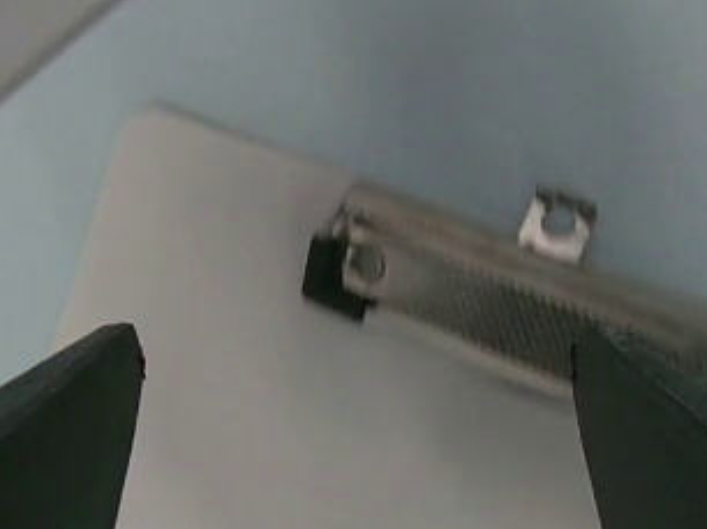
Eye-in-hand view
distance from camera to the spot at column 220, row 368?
22.6 centimeters
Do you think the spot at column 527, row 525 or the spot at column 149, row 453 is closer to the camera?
the spot at column 527, row 525
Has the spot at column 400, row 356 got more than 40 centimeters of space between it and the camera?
no
